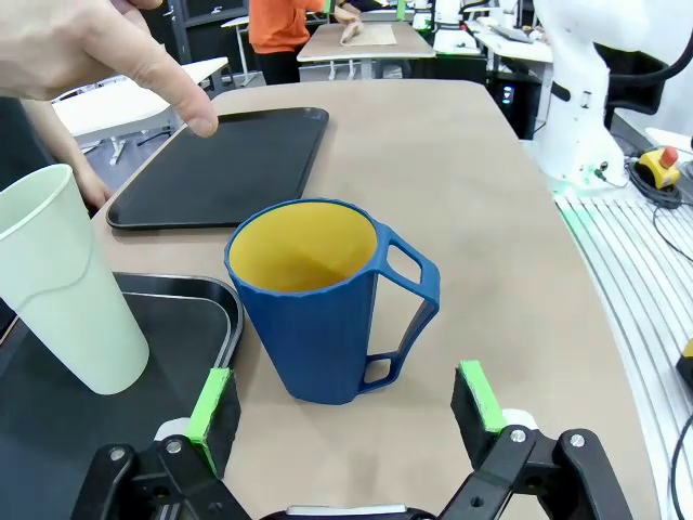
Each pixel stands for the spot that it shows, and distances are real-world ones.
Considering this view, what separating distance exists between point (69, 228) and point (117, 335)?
0.293ft

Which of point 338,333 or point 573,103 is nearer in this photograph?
point 338,333

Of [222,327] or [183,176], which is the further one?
[183,176]

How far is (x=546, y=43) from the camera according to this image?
5.656 ft

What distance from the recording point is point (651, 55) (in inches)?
65.77

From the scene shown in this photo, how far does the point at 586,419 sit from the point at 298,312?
0.21m

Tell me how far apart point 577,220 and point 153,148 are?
3.17m

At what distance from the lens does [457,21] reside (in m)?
1.45

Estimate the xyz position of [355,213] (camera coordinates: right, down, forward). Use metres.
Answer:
(0.005, -0.029, 0.211)

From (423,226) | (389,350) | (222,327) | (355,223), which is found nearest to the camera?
(355,223)

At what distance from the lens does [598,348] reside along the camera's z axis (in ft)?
0.86

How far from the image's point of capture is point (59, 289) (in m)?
0.19

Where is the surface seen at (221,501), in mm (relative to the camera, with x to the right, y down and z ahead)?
(-27, 51, 72)

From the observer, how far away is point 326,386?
0.758ft

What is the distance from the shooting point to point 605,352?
258mm

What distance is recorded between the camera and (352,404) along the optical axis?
0.25 metres

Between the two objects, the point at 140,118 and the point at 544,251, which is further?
the point at 140,118

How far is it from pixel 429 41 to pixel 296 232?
2.09m

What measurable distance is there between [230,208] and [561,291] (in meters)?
0.36

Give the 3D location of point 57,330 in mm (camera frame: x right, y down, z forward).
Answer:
(-182, 40, 198)

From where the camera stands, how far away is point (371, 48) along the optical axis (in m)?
1.58

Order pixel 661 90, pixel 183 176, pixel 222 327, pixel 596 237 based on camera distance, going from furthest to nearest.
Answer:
1. pixel 661 90
2. pixel 596 237
3. pixel 183 176
4. pixel 222 327

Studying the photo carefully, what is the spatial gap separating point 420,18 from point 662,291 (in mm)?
2240
